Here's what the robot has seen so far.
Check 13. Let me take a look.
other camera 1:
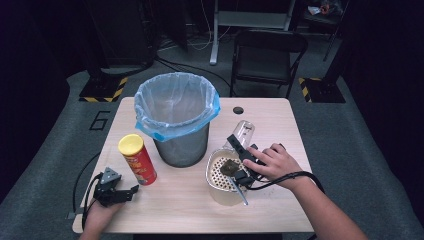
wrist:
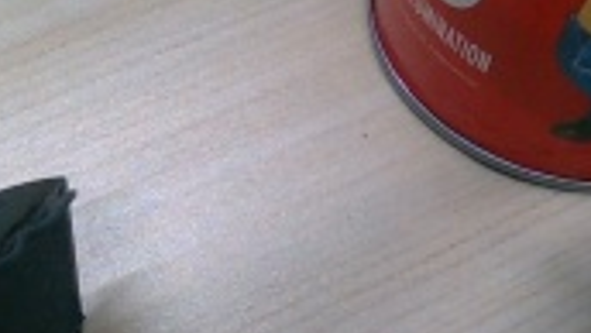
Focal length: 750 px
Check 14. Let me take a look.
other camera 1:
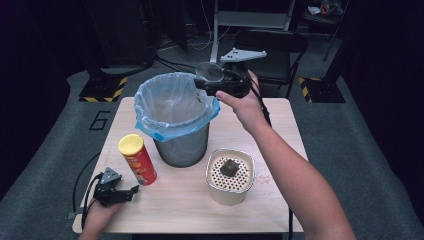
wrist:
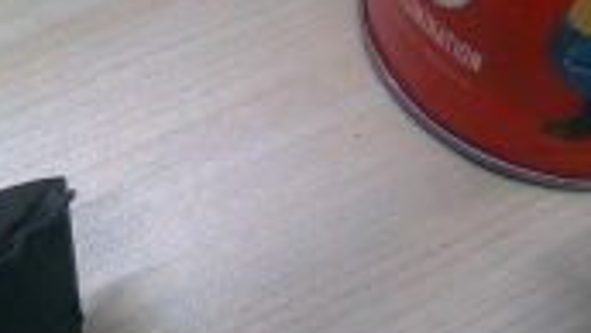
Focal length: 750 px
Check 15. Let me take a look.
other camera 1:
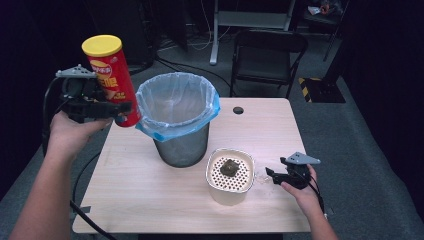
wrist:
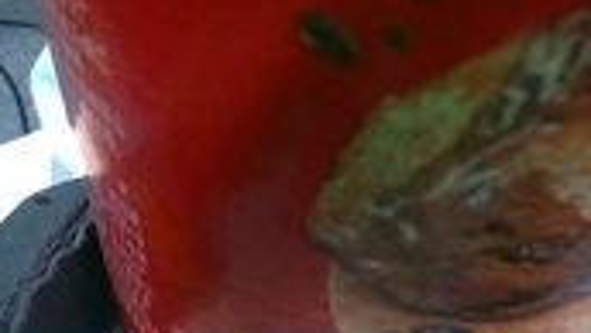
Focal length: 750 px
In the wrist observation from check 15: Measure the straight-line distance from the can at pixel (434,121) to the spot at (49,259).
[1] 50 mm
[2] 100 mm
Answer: [1]
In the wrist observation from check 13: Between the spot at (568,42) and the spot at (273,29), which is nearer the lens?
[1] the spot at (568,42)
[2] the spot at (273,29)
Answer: [1]
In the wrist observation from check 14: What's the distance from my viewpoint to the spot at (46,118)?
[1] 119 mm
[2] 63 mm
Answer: [1]
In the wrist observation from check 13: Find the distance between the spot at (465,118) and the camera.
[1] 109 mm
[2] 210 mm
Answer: [1]
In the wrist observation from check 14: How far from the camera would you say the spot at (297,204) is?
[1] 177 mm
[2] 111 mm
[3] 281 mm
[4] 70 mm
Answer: [2]
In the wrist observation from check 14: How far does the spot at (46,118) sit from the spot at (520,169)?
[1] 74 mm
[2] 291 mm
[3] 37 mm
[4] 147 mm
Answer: [1]
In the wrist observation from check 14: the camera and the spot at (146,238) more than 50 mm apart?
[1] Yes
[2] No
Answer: [1]
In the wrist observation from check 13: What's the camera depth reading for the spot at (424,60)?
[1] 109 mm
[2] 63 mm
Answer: [1]
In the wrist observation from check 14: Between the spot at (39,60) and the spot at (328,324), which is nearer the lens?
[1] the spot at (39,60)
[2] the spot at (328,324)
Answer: [2]
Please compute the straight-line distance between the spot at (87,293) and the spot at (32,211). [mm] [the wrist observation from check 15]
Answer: 13 mm
